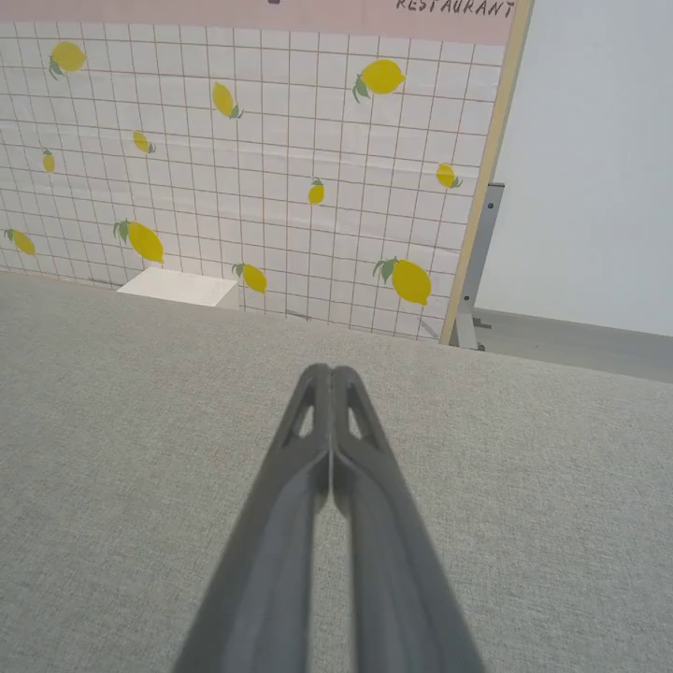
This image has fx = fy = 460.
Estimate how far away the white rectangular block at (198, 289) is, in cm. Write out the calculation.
Actual size ≈ 23.7 cm
Edges: (132, 279), (237, 295)
Size in the image = √((237 − 132)² + (295 − 279)²) = 106 px
Distance from the camera = focal length × actual size ÷ size in the image = 460 × 23.7 ÷ 106 = 102.8 cm
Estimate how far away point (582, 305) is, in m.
1.052
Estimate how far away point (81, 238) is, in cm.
106.4
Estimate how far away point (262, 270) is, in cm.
99.3
